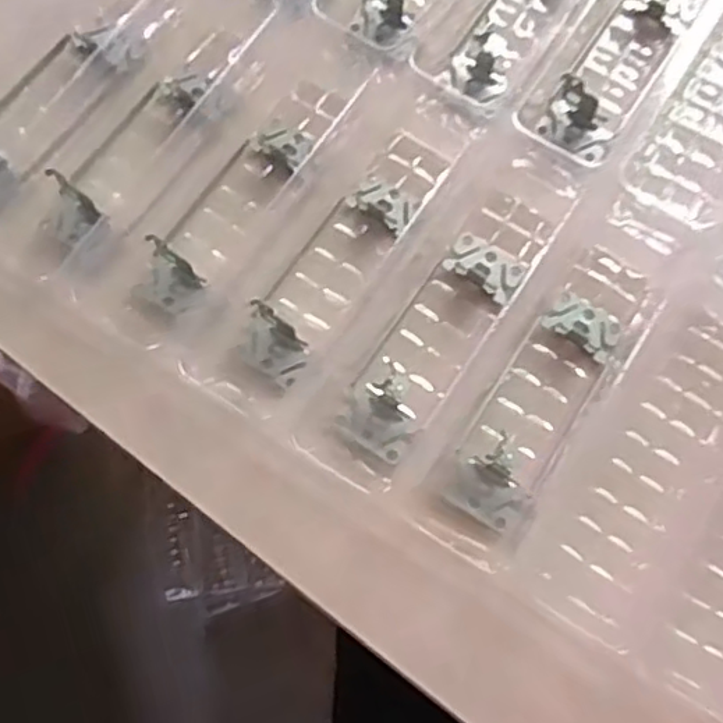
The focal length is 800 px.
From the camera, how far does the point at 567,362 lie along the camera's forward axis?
1.121ft

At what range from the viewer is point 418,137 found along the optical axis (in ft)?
1.22

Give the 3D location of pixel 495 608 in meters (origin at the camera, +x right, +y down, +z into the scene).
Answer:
(0.053, 0.098, 0.310)

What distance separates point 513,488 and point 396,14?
0.23 meters

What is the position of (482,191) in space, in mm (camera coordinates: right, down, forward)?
(56, -76, 366)

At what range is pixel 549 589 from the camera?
0.31 metres

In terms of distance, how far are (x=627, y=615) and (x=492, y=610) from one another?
0.175ft

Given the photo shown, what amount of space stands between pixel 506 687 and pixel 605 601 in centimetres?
5.2

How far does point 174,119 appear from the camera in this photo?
14.63 inches

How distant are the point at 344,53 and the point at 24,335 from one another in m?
0.19

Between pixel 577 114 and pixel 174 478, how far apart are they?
0.24 metres

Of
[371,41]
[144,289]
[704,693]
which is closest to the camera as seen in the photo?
[704,693]

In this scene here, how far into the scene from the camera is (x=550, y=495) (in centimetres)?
32.4

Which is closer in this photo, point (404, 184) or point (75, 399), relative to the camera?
point (75, 399)

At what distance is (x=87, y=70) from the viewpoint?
0.38 metres

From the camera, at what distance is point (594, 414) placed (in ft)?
1.09

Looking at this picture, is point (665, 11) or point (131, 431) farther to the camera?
point (665, 11)

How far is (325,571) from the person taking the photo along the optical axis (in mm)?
315

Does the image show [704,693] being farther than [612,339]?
No

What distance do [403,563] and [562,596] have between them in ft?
0.21

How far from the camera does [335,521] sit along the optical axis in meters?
0.32

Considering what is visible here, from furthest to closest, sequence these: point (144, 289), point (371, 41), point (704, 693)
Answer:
1. point (371, 41)
2. point (144, 289)
3. point (704, 693)

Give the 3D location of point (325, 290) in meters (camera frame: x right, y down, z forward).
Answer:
(-0.015, -0.030, 0.350)
